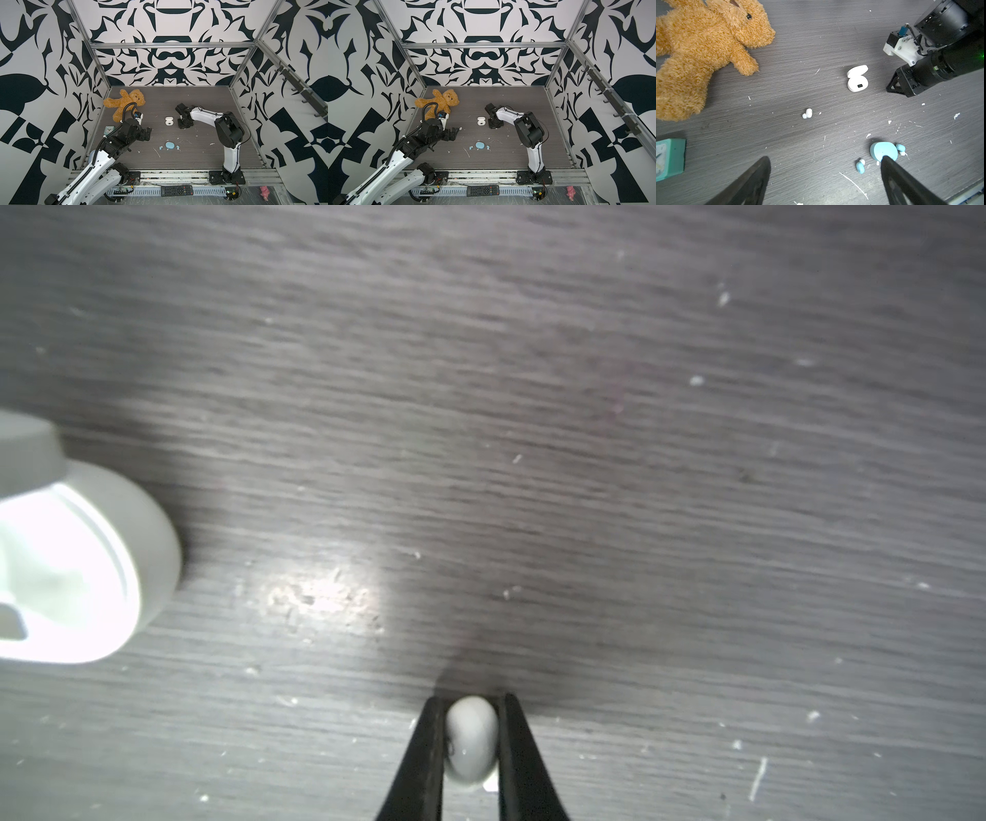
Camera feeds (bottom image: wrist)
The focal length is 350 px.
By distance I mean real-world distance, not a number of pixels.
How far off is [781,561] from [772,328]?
0.050 m

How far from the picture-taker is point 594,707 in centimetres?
9.7

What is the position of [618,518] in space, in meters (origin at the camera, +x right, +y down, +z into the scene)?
(0.034, 0.001, 0.081)

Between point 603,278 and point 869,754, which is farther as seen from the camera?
point 869,754

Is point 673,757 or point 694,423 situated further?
point 673,757

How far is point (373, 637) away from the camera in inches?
3.56

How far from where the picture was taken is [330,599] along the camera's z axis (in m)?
0.087

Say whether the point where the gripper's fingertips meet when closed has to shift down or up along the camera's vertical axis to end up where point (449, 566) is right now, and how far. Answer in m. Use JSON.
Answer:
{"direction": "up", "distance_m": 0.039}

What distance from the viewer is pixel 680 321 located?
0.225 ft

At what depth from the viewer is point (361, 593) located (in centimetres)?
8.7

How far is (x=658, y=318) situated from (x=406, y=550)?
0.232ft

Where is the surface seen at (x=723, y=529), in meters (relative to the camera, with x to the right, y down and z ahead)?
(0.059, 0.003, 0.081)

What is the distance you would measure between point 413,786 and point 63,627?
0.075 metres

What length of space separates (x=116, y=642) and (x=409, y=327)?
0.279 ft

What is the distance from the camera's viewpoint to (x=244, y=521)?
81mm

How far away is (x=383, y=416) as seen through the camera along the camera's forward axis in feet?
0.244

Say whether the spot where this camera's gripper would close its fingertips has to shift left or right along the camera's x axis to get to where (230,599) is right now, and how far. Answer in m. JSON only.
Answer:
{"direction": "left", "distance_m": 0.060}

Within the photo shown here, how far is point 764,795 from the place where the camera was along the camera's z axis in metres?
0.106

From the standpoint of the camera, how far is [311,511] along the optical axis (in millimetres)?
80

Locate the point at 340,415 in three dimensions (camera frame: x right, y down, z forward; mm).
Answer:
(-28, -20, 74)

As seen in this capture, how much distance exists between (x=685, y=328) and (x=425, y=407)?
0.178ft

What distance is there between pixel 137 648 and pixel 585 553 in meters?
0.119

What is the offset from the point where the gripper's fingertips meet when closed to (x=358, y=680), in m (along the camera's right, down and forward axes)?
(-0.030, -0.008, 0.000)

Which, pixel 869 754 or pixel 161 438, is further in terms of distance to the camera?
pixel 869 754

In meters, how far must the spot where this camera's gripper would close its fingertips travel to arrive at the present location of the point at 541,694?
0.021
